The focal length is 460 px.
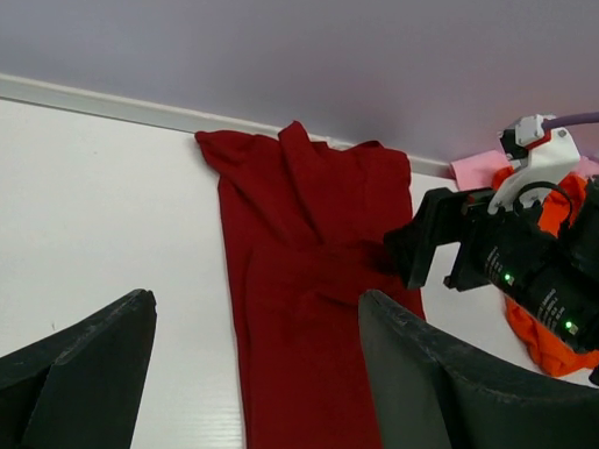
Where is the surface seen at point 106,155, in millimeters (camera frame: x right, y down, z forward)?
(-210, -75, 486)

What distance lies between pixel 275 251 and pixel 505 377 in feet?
1.41

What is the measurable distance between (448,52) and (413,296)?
28.5 centimetres

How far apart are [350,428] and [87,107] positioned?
448 mm

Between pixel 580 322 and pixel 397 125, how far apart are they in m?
0.38

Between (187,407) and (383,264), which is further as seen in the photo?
(383,264)

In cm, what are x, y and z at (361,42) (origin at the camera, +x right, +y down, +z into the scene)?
(6.6, -19.8, 50.8)

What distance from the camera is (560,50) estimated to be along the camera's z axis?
1.797ft

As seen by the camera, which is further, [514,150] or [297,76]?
[297,76]

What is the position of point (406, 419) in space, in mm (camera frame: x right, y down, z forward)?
(23, 43, 98)

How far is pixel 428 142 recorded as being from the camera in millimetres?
677

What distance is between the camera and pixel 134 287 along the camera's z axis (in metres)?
0.43

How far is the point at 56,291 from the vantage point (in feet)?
1.31

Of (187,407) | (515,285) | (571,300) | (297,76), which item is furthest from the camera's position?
(297,76)

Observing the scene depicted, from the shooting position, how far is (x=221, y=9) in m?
0.46

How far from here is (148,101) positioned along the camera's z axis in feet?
1.79

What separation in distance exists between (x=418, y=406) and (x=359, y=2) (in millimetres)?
457

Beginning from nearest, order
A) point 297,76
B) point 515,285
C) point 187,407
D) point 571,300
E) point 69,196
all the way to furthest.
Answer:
point 571,300 → point 515,285 → point 187,407 → point 69,196 → point 297,76

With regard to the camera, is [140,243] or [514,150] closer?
[514,150]

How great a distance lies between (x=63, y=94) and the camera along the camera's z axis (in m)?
0.50

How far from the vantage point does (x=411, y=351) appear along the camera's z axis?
95mm

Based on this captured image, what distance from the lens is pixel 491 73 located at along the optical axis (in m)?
0.57

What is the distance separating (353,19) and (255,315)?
321 millimetres
